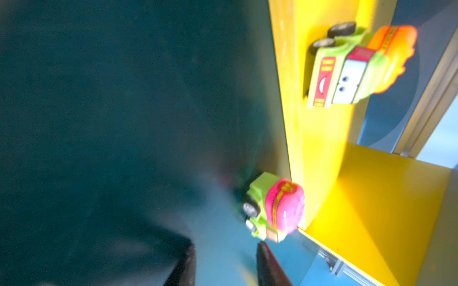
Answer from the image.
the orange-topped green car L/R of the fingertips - right
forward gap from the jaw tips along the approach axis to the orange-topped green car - 1.6 cm
